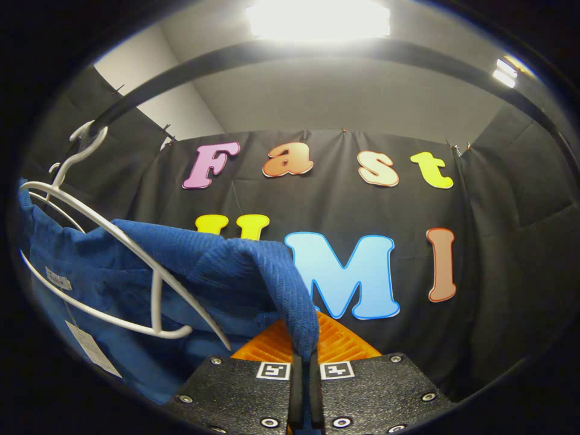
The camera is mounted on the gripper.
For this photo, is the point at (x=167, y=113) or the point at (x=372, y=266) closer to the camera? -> the point at (x=372, y=266)
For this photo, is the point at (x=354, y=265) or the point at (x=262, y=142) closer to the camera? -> the point at (x=354, y=265)
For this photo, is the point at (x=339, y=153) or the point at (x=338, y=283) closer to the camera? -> the point at (x=338, y=283)
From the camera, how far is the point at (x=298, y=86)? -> 1.648m
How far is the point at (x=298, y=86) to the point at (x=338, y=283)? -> 2.144m
